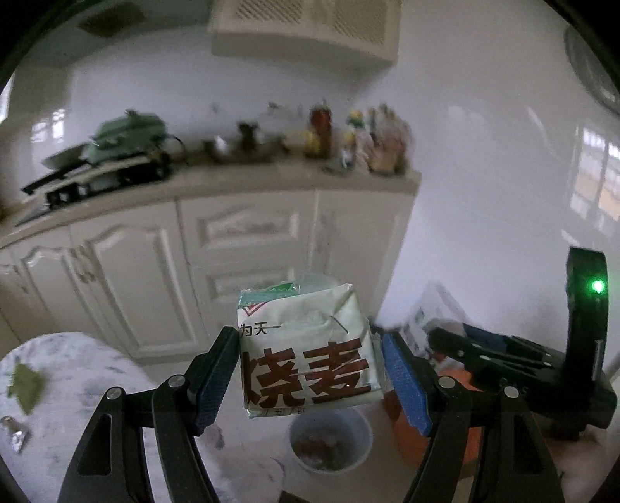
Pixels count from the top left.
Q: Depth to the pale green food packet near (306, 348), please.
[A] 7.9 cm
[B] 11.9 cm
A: [B] 11.9 cm
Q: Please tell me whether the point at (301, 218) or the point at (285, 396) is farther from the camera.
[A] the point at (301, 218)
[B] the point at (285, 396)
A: [A] the point at (301, 218)
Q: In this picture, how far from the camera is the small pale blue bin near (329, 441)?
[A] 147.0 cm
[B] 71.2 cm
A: [B] 71.2 cm
